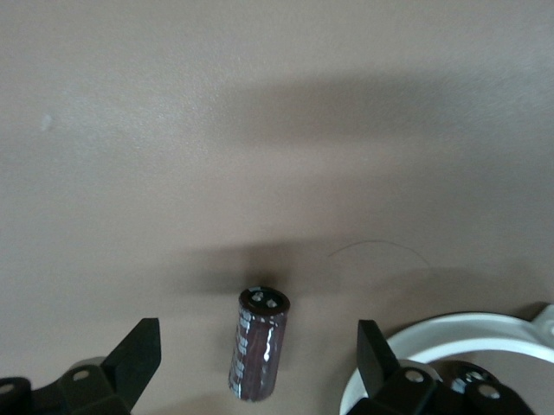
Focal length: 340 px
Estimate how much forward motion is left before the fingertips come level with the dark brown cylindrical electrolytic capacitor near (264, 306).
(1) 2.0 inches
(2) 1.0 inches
2
